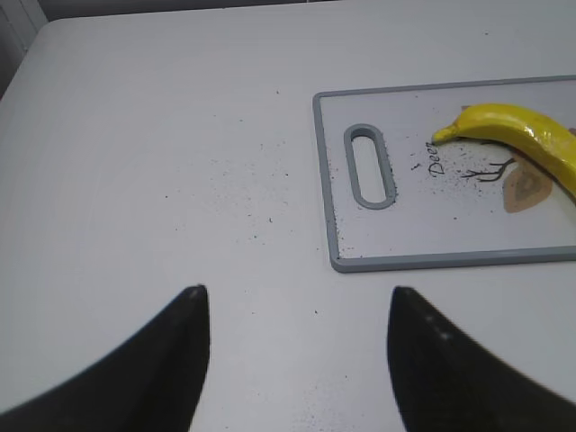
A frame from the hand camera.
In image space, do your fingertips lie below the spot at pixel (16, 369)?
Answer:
No.
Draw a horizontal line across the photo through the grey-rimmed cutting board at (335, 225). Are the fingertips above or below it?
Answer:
Below.
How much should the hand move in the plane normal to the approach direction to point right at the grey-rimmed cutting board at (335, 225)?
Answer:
0.036 metres to the right, 0.085 metres down.
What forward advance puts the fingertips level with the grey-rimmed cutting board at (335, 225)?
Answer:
0.262 metres.
